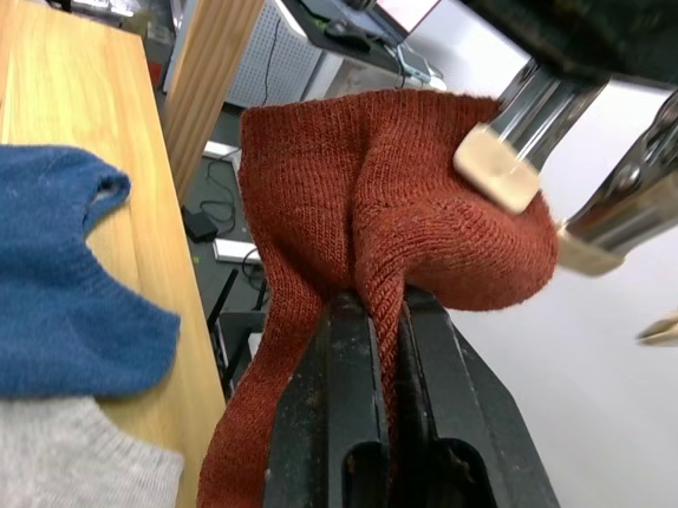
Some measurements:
**Depth estimate for the spot at pixel column 253, row 220, please. Measure in m. Leave out the unit.**
0.112

**Along the camera's viewing axis, how much farther is the spot at pixel column 36, row 163 than the spot at pixel column 188, row 428 (m)? Leave out the unit.**
0.048

**I need to know: is the spot at pixel column 14, row 474 nearer the camera than the spot at pixel column 75, row 132 is? (Y/N)**
Y

**Is the spot at pixel column 401, row 351 at a shallower depth than the spot at pixel column 600, row 195? (Y/N)**
Y

**Please compute the straight-line distance between the spot at pixel column 36, row 163 and the spot at pixel column 253, row 220. Measure in m. Leave out the unit.**
0.247

